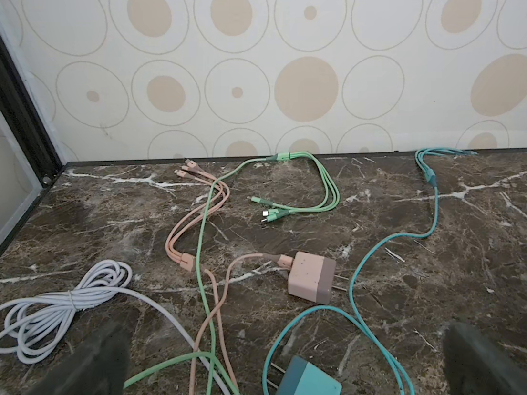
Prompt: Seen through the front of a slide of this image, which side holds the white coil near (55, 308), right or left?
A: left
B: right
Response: A: left

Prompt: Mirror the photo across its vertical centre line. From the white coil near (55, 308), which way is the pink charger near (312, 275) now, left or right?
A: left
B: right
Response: A: left

